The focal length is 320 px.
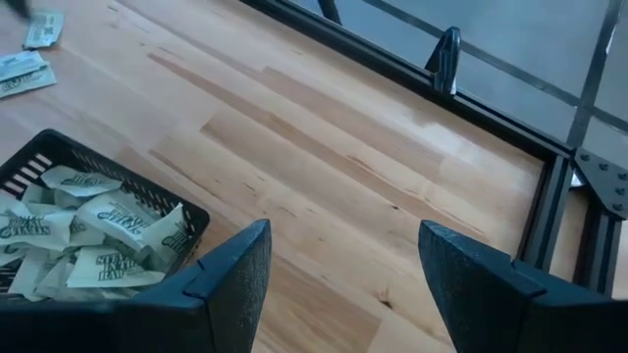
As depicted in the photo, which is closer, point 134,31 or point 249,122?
point 249,122

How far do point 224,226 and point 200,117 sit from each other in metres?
0.124

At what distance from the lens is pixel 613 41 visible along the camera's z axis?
188.7cm

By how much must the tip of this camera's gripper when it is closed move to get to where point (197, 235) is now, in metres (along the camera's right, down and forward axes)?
(-0.099, 0.024, 0.120)

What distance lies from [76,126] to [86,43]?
11.3 centimetres

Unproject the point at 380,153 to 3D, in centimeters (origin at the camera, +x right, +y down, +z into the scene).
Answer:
(6.3, -2.5, 33.7)

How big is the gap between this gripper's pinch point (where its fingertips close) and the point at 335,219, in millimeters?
193

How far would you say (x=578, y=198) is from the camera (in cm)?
33.3

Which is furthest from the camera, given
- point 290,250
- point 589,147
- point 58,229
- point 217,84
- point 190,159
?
point 589,147

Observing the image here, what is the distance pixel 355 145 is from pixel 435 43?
1647mm

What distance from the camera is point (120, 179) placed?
0.250 metres

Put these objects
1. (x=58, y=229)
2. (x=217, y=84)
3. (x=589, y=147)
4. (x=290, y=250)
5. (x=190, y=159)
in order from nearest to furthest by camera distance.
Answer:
(x=58, y=229) < (x=290, y=250) < (x=190, y=159) < (x=217, y=84) < (x=589, y=147)

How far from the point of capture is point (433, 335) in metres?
0.265

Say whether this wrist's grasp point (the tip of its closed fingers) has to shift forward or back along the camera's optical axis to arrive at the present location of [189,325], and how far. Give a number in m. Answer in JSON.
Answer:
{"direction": "back", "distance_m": 0.056}

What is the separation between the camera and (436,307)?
0.275 meters

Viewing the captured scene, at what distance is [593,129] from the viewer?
1.559m

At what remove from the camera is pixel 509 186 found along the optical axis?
0.335 metres

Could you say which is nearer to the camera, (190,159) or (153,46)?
(190,159)

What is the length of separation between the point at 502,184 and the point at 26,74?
511 millimetres

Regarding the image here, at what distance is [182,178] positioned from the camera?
30.1 cm

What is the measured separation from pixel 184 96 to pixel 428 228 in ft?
1.049

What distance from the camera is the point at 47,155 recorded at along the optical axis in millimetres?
253

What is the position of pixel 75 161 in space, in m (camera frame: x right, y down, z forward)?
(-0.200, -0.012, 0.256)

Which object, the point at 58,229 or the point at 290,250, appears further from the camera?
the point at 290,250

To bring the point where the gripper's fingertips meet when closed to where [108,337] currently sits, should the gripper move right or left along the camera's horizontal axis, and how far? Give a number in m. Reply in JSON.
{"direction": "left", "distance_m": 0.035}

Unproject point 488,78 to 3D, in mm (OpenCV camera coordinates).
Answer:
(867, -507, 1640)

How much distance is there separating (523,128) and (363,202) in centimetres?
20.6
